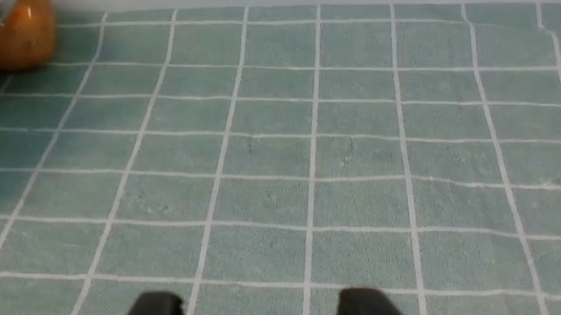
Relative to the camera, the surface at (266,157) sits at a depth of 44.9cm.
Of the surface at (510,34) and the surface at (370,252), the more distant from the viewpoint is the surface at (510,34).
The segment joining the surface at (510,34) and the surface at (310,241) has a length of 23.0cm.
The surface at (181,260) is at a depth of 38.2cm.
